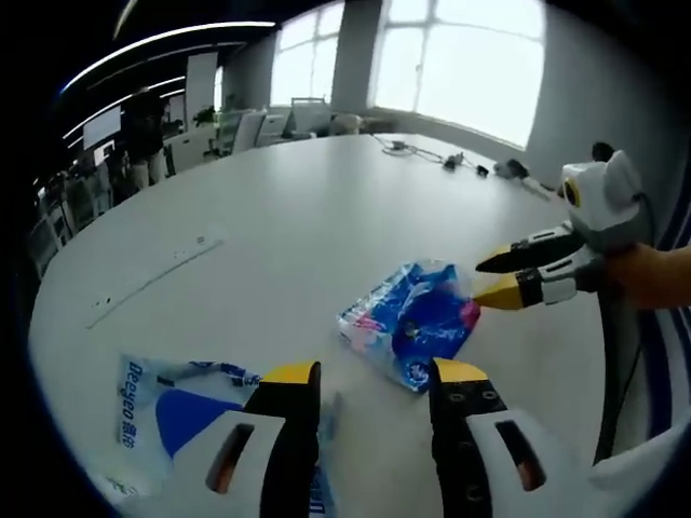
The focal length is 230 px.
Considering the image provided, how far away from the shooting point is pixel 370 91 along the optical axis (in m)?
2.00

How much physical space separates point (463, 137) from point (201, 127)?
3033 mm

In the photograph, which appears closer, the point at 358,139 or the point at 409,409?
the point at 409,409

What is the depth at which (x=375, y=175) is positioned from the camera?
1.861 feet

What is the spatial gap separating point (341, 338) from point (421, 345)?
7.4 cm

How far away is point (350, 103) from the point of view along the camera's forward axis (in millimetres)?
2237

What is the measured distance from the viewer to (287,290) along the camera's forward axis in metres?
0.24

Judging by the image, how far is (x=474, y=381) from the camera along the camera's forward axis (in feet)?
0.25

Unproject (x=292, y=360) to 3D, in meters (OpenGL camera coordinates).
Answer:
(-0.067, -0.083, -0.180)

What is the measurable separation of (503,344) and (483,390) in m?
0.18

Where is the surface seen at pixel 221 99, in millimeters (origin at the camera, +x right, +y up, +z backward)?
(-3388, 3846, -3399)

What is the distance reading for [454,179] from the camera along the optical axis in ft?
2.13

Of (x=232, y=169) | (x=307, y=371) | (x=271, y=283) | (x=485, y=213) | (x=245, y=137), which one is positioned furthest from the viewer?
(x=245, y=137)

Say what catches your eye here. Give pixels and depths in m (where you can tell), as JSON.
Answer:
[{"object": "white table", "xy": [302, 205], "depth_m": 0.396}, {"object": "thin flat strip", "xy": [151, 281]}]

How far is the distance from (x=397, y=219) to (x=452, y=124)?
6.411 ft

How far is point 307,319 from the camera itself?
21.6 cm

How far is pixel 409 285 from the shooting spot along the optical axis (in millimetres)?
254

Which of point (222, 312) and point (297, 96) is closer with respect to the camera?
point (222, 312)
